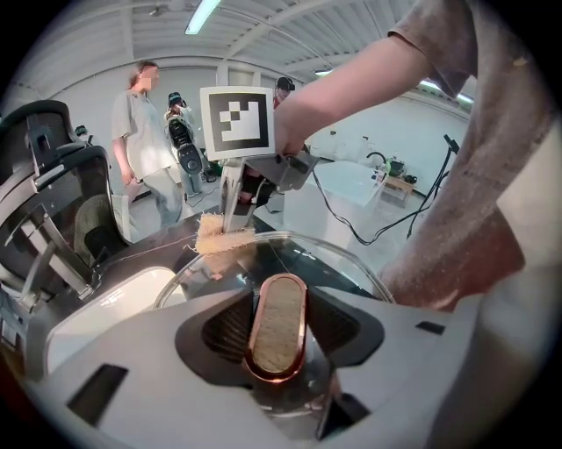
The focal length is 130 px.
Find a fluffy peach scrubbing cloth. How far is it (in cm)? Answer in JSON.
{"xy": [212, 240], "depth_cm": 17.7}
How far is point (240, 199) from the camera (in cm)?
15.3
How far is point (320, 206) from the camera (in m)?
1.001
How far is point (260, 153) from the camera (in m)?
0.115
